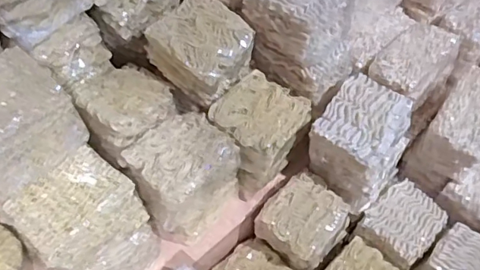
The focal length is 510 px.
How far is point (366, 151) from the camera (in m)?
0.73
